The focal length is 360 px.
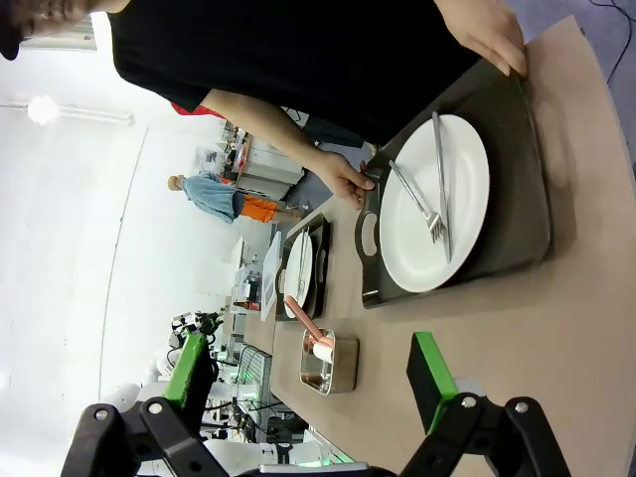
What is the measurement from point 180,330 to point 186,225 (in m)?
3.776

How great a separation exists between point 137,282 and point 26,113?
2971 millimetres

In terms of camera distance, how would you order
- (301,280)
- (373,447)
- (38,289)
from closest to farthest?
(373,447) → (301,280) → (38,289)

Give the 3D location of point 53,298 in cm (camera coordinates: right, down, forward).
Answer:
(-334.1, 67.2, 361.4)

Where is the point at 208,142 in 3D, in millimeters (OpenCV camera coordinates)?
(-1657, -1517, 5036)

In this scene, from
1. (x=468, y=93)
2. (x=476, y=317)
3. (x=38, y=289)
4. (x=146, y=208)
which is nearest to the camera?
(x=476, y=317)

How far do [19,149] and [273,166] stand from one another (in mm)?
3668

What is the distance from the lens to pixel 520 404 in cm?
8.8

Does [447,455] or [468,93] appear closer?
[447,455]

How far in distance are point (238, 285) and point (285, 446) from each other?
1.933 m

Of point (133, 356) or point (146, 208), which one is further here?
point (146, 208)

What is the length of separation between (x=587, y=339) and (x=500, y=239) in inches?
6.38

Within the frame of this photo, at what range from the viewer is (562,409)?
0.843 ft

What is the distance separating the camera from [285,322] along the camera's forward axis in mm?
1154

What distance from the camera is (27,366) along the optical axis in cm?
327.7

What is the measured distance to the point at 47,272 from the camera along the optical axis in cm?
361.6

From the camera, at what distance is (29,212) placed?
3549mm

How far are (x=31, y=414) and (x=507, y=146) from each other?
17.511 ft

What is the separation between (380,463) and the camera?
1.671ft

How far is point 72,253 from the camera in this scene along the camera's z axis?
3825 millimetres

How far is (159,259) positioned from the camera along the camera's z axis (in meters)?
4.452

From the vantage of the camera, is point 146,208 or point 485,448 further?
point 146,208

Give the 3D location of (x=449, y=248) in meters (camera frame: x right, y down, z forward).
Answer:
(0.172, 0.005, 0.458)
